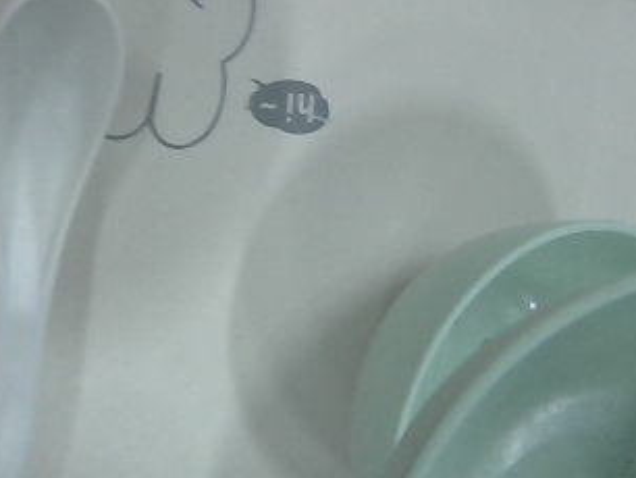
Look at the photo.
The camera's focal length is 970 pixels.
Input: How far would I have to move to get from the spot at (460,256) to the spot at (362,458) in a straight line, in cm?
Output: 7
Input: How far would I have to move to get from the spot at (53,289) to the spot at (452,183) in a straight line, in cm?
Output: 14
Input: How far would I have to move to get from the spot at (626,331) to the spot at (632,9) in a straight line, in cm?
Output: 21
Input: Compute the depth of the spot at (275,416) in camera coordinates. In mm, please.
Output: 316
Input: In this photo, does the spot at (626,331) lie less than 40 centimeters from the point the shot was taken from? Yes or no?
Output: Yes
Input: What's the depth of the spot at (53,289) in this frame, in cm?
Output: 27
